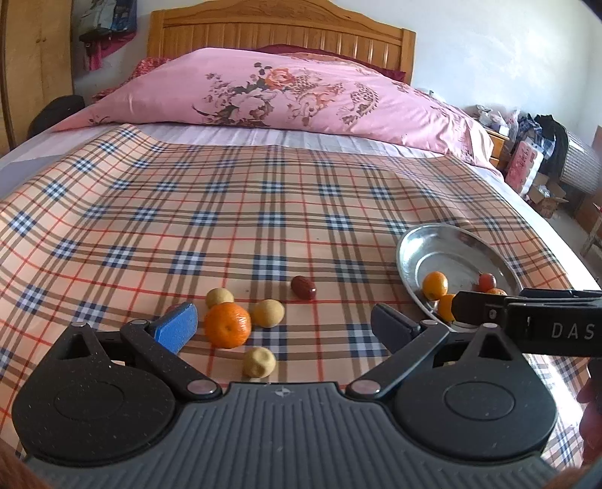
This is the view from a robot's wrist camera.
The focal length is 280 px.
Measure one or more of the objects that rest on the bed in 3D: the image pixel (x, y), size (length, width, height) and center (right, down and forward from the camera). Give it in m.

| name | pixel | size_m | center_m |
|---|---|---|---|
| round beige longan | [259, 362] | [0.026, 0.023, 0.022] | [-0.035, 0.103, 0.221] |
| round beige longan | [268, 313] | [0.030, 0.022, 0.021] | [-0.031, 0.069, 0.264] |

